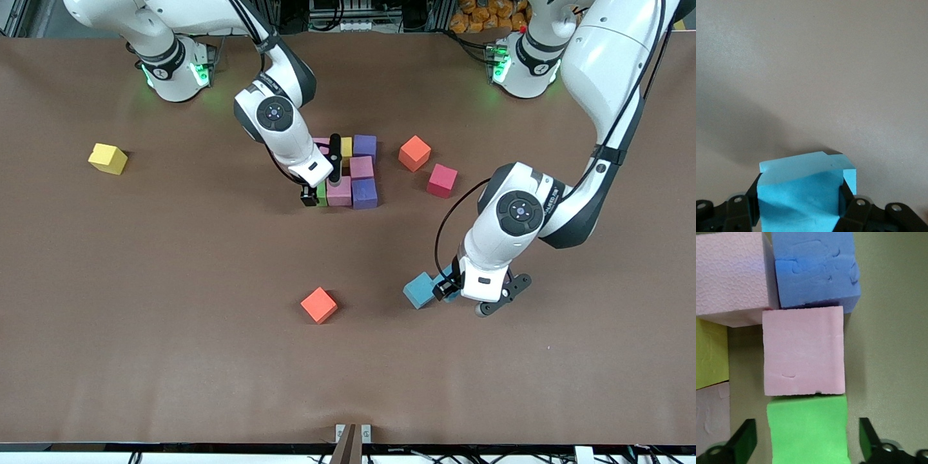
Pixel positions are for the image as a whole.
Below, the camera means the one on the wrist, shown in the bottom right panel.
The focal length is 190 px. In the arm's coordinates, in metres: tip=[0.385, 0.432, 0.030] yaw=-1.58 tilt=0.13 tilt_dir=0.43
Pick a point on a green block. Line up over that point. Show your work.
Green block: at (808, 432)
Going straight down, the gripper lands at: (807, 423)
Offset right in the picture ≈ 0.003 m
Offset up in the picture ≈ 0.002 m
Picture right, in the arm's axes = (cos(yaw), sin(yaw)) = (cos(-1.58), sin(-1.58)) = (-0.009, -1.000)
Picture up, in the arm's axes = (-sin(yaw), cos(yaw)) = (1.000, -0.009)
Move = offset right × picture right + offset up × picture up = 0.003 × (-0.009, -1.000) + 0.002 × (1.000, -0.009) = (0.002, -0.003) m
Target = tip + move = (0.385, 0.432) + (0.002, -0.003) = (0.387, 0.429) m
Length of the move = √(0.002² + (-0.003)²) = 0.004 m
Lined up before the move (within 0.02 m)? 0.004 < 0.02, so yes
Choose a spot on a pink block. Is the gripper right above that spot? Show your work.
Pink block: at (804, 351)
Going straight down, the gripper lands at: (807, 423)
Offset right in the picture ≈ 0.000 m
Offset up in the picture ≈ 0.061 m
Picture right, in the arm's axes = (cos(yaw), sin(yaw)) = (cos(-1.58), sin(-1.58)) = (-0.009, -1.000)
Picture up, in the arm's axes = (-sin(yaw), cos(yaw)) = (1.000, -0.009)
Move = offset right × picture right + offset up × picture up = 0.000 × (-0.009, -1.000) + 0.061 × (1.000, -0.009) = (0.061, -0.001) m
Target = tip + move = (0.385, 0.432) + (0.061, -0.001) = (0.446, 0.431) m
Length of the move = √(0.061² + (-0.001)²) = 0.061 m
Lined up (within 0.02 m)? 0.061 ≥ 0.02, so no
